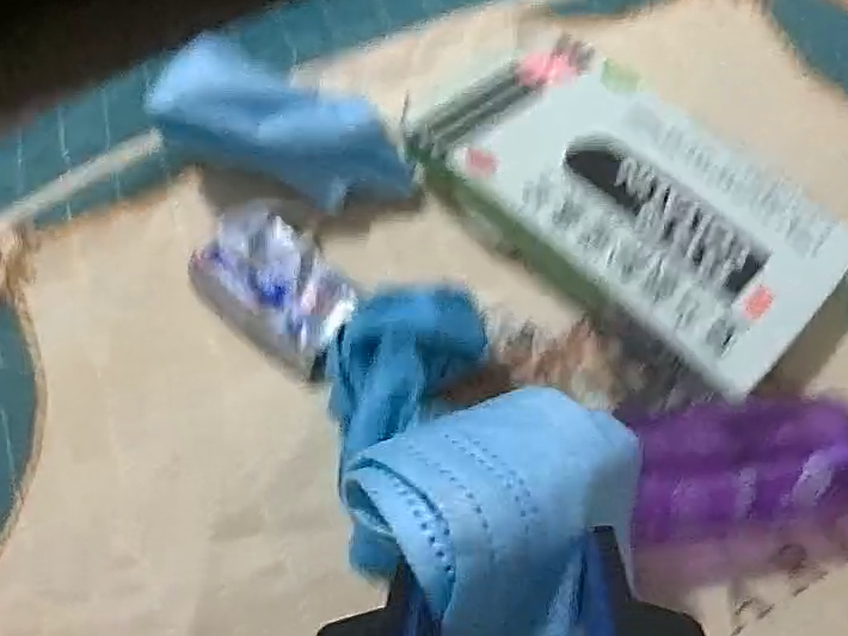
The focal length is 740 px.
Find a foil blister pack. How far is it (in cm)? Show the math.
Location: (274, 289)
Edges: (239, 335), (315, 245)
Apparent size = sqrt((315 - 239)**2 + (335 - 245)**2) = 118 px
Physical size ~ 3.4 cm
Distance from the camera = focal length * physical size / apparent size = 740 * 3.4 / 118 = 21.3 cm
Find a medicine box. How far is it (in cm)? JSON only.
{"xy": [656, 223], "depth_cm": 19.1}
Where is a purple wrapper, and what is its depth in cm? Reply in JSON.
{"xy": [751, 480], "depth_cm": 15.4}
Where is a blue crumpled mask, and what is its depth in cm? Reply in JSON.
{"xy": [274, 128], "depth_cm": 19.5}
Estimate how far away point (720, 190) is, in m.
0.198
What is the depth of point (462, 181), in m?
0.200
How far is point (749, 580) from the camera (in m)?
0.171
